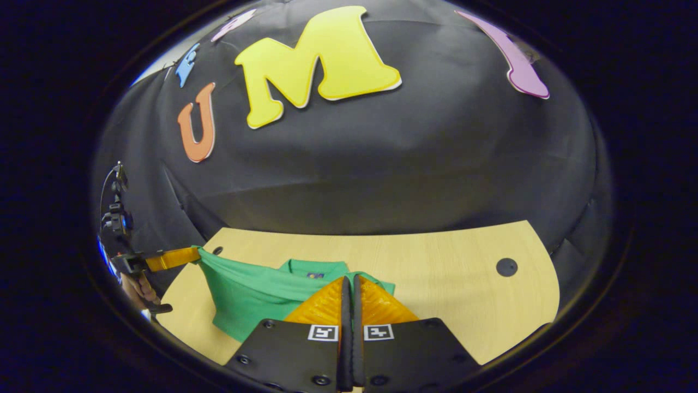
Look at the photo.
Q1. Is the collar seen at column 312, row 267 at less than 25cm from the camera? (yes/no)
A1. No.

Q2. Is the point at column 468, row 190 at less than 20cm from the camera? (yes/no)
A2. No.

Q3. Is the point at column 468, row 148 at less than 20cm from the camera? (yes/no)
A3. No.

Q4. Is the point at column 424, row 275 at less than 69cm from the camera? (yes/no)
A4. Yes.

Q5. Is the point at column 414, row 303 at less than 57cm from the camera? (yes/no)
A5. Yes.

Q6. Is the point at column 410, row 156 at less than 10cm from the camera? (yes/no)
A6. No.

